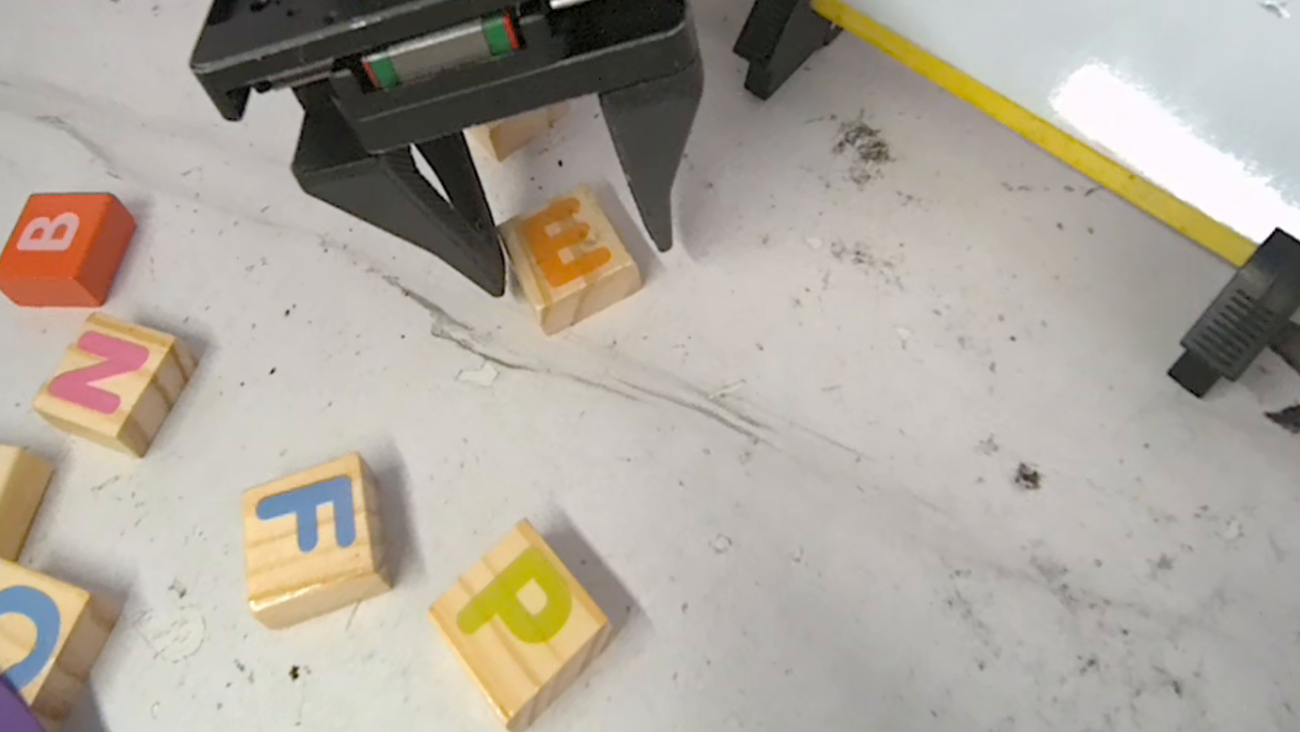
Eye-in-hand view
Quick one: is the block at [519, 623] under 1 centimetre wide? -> no
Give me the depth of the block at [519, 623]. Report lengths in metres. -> Its depth is about 0.215 metres.
